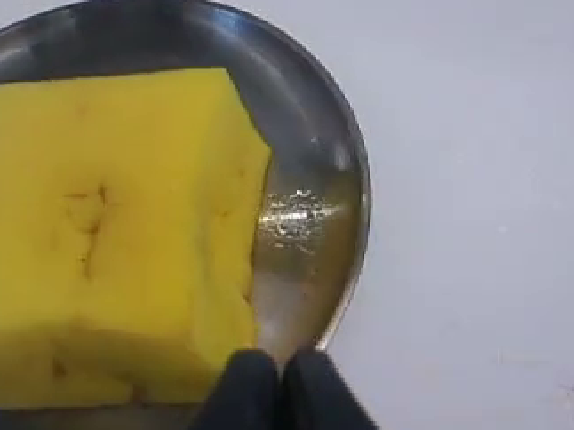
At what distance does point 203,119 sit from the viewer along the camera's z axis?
31.1 centimetres

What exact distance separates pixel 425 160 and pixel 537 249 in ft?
0.203

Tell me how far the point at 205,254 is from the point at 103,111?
0.221ft

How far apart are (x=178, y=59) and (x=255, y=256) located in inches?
4.49

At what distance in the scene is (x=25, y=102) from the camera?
329 mm

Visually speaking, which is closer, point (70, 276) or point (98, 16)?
point (70, 276)

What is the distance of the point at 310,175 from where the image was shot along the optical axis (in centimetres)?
37.4

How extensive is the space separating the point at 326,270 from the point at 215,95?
0.085m

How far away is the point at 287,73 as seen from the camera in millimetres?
396

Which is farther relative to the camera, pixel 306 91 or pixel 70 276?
pixel 306 91

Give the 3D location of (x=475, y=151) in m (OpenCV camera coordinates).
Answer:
(0.081, -0.027, 0.378)

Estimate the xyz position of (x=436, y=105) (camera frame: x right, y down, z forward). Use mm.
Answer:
(67, -49, 394)

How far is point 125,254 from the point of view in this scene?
28.7 centimetres

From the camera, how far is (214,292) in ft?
1.005

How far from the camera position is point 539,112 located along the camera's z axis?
15.01 inches

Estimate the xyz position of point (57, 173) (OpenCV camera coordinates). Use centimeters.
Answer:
(-8.2, -1.5, 31.0)

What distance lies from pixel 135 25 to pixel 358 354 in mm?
199

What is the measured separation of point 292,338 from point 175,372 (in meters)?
0.059

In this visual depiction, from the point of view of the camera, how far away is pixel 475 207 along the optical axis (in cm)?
36.6

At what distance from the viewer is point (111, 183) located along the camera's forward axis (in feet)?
0.994
